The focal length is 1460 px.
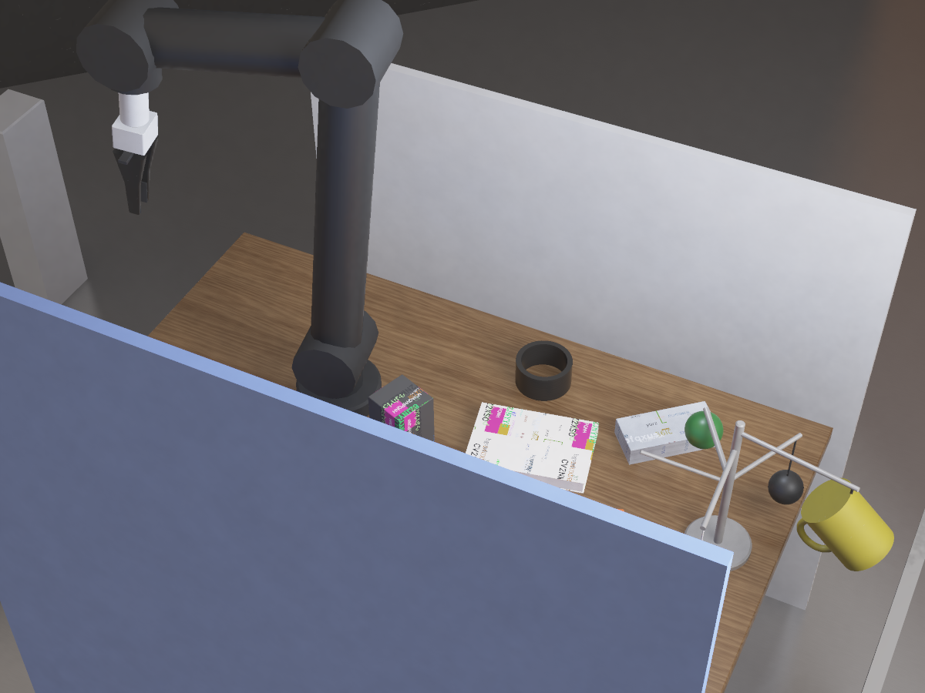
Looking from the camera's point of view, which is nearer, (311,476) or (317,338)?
(311,476)

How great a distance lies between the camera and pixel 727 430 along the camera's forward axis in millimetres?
2342

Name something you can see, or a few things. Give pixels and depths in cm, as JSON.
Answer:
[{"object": "ball", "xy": [701, 430], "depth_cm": 212.1}]

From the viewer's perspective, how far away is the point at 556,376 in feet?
7.750

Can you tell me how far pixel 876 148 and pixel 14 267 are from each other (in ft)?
8.046

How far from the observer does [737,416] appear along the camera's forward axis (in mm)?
2362

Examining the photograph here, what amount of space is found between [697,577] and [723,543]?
0.671m

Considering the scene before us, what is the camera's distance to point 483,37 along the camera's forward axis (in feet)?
15.459

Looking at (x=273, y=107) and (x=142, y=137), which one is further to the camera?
(x=273, y=107)

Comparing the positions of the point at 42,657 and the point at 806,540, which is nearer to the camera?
the point at 806,540

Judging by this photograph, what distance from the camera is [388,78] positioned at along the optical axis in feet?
8.784

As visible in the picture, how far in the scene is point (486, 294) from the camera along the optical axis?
2930 millimetres

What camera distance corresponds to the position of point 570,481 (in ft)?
7.346

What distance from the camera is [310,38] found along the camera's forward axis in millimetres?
1887

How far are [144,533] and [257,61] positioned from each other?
65.7 centimetres

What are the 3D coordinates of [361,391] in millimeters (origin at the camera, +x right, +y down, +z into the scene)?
(-162, 73, 2357)

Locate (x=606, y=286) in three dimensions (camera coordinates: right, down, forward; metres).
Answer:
(0.272, -0.115, 2.766)

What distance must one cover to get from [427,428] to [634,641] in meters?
0.639
